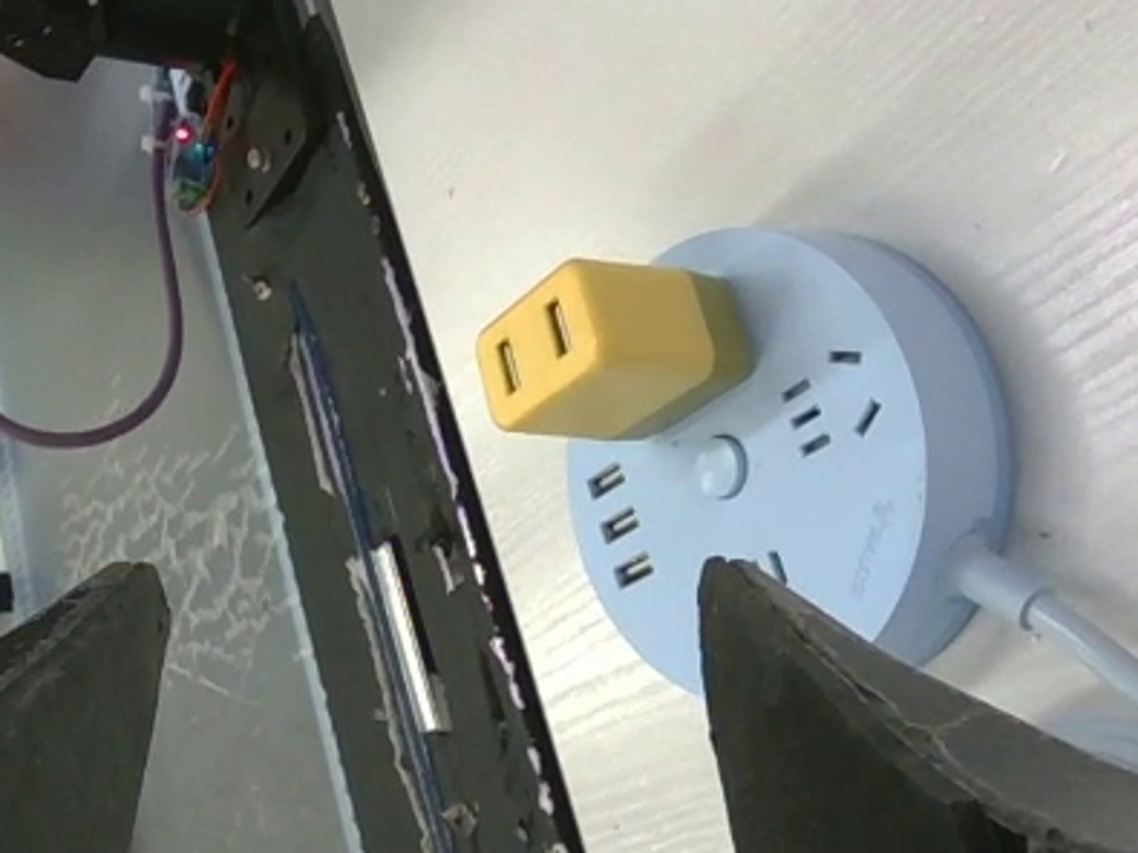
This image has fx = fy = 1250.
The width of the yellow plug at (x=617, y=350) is 58 mm.
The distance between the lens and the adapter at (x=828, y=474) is 258 mm.
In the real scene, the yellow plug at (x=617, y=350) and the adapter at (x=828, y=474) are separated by 52 mm, point to point.
